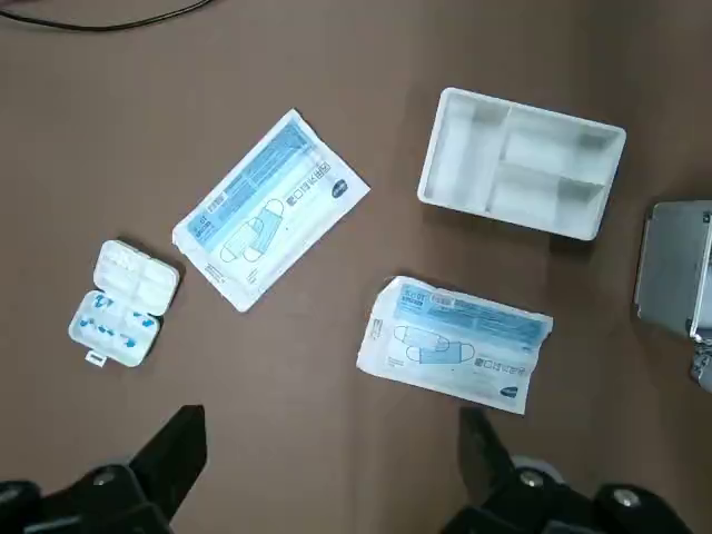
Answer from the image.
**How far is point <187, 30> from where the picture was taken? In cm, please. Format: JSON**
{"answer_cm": 55.9}

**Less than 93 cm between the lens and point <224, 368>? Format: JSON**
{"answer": true}

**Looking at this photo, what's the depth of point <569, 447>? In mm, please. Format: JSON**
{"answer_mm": 617}

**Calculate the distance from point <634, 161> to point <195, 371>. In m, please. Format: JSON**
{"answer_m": 0.667}

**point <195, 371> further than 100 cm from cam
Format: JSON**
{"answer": false}

